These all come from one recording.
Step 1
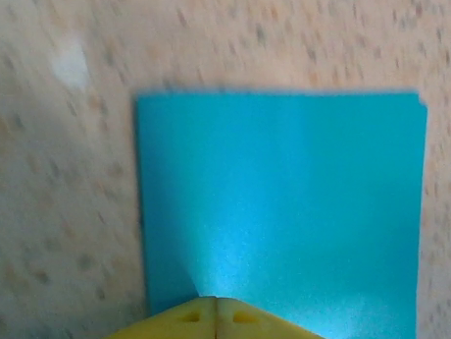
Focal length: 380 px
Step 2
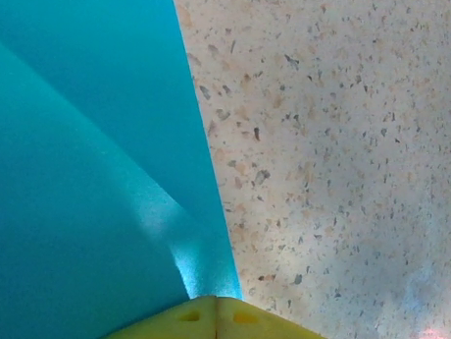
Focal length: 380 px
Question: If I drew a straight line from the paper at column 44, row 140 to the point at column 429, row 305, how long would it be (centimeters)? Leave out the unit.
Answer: 19.4

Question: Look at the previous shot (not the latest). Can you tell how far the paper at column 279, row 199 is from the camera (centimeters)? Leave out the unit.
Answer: 10.6

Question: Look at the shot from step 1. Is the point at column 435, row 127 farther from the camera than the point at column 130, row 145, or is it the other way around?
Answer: point at column 435, row 127

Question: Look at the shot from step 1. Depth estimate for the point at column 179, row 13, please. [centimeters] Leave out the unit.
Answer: 8.8

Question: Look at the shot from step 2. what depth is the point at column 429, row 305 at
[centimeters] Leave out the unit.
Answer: 18.8

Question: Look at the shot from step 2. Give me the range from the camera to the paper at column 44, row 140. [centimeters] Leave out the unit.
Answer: 6.5

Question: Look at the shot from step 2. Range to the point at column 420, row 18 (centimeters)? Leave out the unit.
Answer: 17.2

